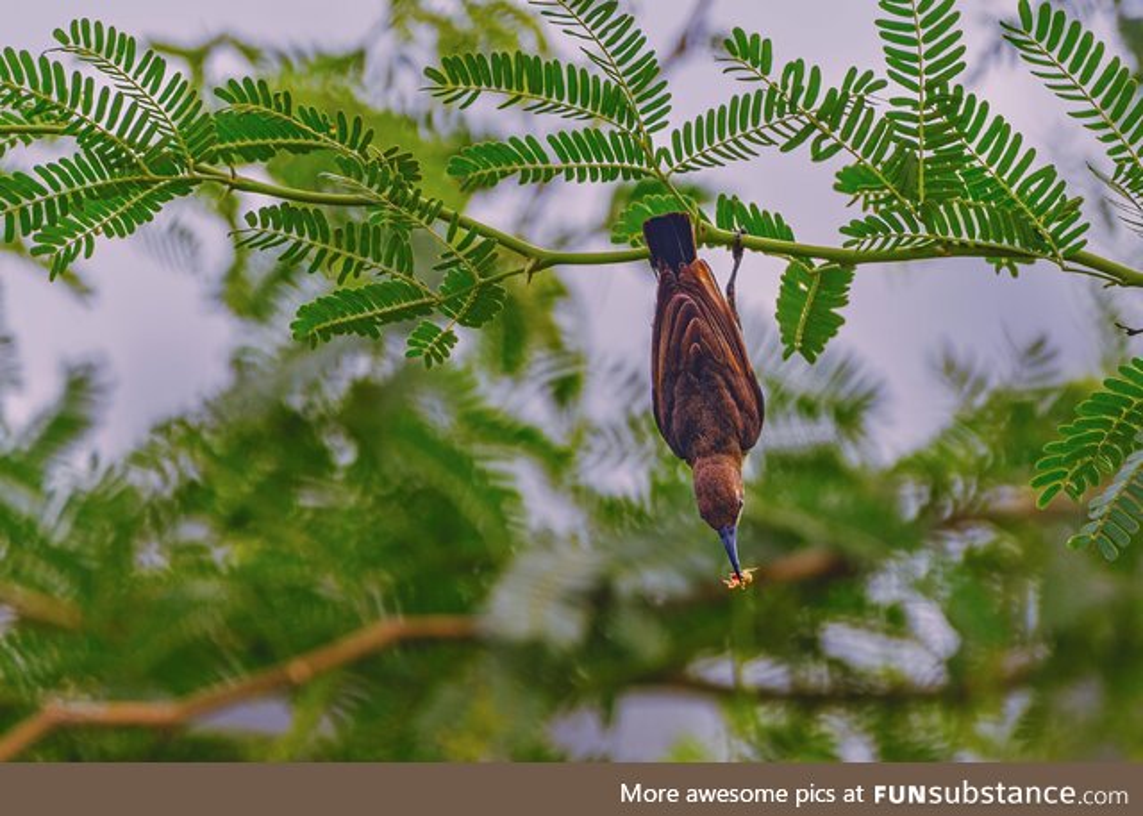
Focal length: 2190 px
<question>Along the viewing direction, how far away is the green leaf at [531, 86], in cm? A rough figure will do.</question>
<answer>Approximately 58 cm.</answer>
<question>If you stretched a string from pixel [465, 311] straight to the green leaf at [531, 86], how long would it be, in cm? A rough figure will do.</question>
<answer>I get 6 cm.</answer>
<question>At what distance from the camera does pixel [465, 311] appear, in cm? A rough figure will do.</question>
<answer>Pixel [465, 311] sits about 59 cm away.</answer>
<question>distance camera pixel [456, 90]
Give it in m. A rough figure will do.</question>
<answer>0.58 m, roughly.</answer>
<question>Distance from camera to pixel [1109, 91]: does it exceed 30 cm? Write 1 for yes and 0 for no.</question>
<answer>1</answer>
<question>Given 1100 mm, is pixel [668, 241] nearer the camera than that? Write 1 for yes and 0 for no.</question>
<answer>1</answer>
